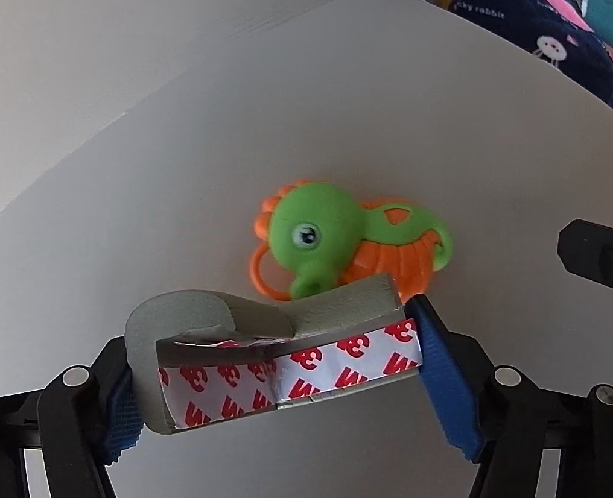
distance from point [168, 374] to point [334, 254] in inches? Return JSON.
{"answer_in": 2.8}

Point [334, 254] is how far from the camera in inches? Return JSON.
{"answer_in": 5.1}

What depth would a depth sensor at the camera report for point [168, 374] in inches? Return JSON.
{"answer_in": 3.0}

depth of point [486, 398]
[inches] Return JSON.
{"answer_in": 2.9}

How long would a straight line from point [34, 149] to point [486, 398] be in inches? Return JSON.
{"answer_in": 8.6}

